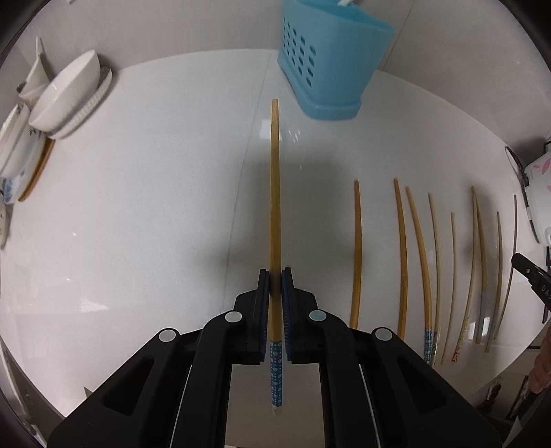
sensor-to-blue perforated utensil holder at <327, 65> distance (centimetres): 17.0
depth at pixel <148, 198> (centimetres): 19.6
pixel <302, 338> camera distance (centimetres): 7.1
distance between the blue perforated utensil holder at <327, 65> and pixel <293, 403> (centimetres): 34.7
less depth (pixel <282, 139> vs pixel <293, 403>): pixel <293, 403>
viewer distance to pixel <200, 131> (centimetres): 21.8
